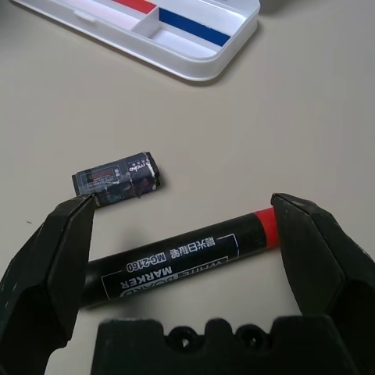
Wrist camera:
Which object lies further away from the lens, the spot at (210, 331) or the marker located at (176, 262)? marker located at (176, 262)
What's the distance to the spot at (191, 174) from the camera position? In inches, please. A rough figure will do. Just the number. 7
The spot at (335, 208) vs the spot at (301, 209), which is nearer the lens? spot at (301, 209)
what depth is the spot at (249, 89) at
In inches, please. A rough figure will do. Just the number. 8
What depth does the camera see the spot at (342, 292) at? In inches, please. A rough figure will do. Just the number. 3
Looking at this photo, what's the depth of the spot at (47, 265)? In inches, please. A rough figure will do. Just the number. 3
